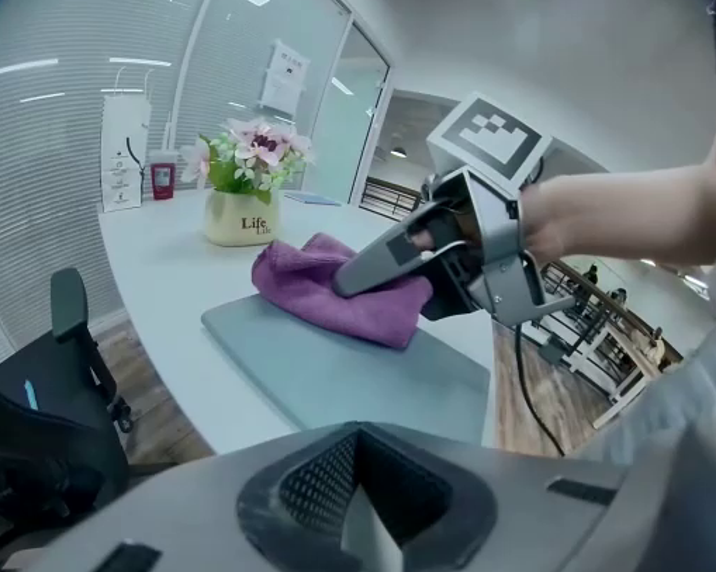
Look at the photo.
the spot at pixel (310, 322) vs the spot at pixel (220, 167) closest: The spot at pixel (310, 322).
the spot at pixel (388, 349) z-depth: 172 mm.
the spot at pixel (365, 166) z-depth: 2626 mm.
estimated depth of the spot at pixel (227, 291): 198 mm.
